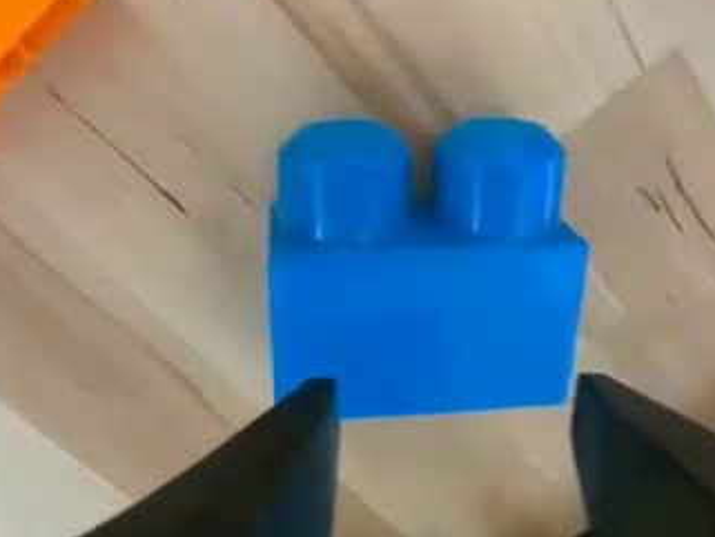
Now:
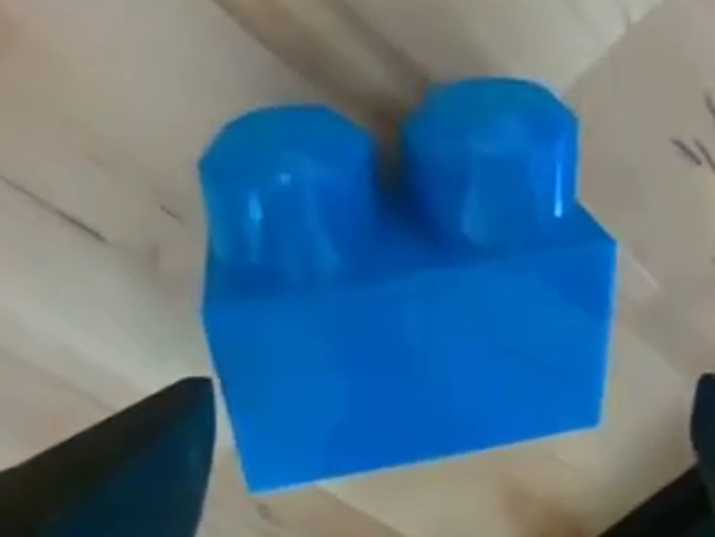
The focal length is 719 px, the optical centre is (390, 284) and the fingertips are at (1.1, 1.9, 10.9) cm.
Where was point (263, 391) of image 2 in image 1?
[310, 323]
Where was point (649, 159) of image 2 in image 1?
[621, 201]
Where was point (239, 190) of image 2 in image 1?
[308, 172]
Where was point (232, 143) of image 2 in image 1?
[306, 139]
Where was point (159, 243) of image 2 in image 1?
[225, 218]
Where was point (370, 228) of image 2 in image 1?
[401, 216]
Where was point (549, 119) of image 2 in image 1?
[544, 147]
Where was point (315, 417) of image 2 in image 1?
[344, 355]
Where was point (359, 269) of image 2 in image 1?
[389, 242]
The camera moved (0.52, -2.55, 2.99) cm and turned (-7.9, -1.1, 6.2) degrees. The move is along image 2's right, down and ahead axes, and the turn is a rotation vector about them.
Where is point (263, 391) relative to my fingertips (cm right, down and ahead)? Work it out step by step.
Same point in image 1: (310, 323)
Lens distortion: small
With the camera's turn undone = (310, 323) rotated by (7.9, 1.1, -6.2) degrees = (323, 232)
Parallax in y = 232 − 391 = -159 px
Pixels from centre = 232 − 284 = -52 px
Depth = (focal length × move down − pixels from centre × move ahead) ÷ parallax = (719 × (-2.55) − (-52) × 2.99) ÷ (-159) = (-1833.45 − (-155.48)) ÷ (-159) = -1677.97 ÷ (-159) = 10.6 cm
Right of the camera = (x − centre x) × depth ÷ focal length = (263 − 390) × 10.6 ÷ 719 = -1.9 cm
Down from the camera = (y − centre y) × depth ÷ focal length = (391 − 284) × 10.6 ÷ 719 = 1.6 cm
Offset = (right, down, depth) − fingertips = (-1.9, 1.6, 10.6) − (1.1, 1.9, 10.9) = (-3.0, -0.3, -0.3) cm
Between the fingers? maybe
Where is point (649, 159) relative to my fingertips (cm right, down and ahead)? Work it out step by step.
Same point in image 1: (621, 201)
Lens distortion: small
With the camera's turn undone = (621, 201) rotated by (7.9, 1.1, -6.2) degrees = (627, 71)
Parallax in y = 71 − 159 = -88 px
Pixels from centre = 71 − 284 = -213 px
Depth = (focal length × move down − pixels from centre × move ahead) ÷ parallax = (719 × (-2.55) − (-213) × 2.99) ÷ (-88) = (-1833.45 − (-636.87)) ÷ (-88) = -1196.58 ÷ (-88) = 13.6 cm
Right of the camera = (x − centre x) × depth ÷ focal length = (649 − 390) × 13.6 ÷ 719 = 4.9 cm
Down from the camera = (y − centre y) × depth ÷ focal length = (159 − 284) × 13.6 ÷ 719 = -2.4 cm
Offset = (right, down, depth) − fingertips = (4.9, -2.4, 13.6) − (1.1, 1.9, 10.9) = (3.8, -4.3, 2.7) cm
Between the fingers? no
